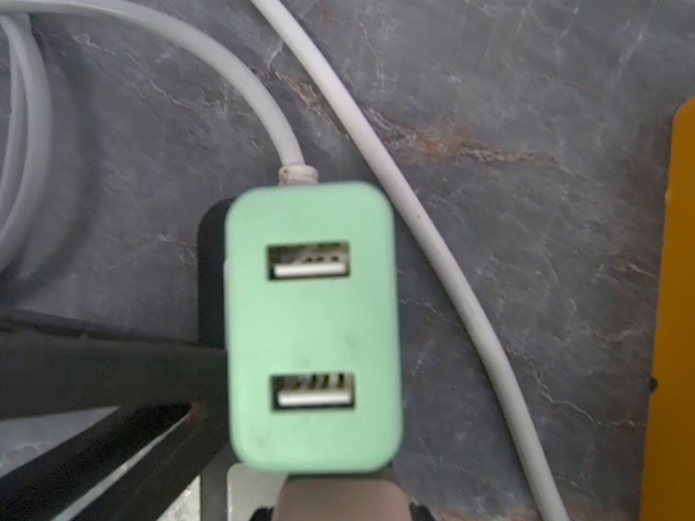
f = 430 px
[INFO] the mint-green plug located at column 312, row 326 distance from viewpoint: 63 millimeters
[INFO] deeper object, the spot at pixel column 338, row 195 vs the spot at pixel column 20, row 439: The spot at pixel column 20, row 439
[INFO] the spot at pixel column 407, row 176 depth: 144 millimeters
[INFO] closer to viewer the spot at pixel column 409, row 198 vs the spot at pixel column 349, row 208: The spot at pixel column 349, row 208
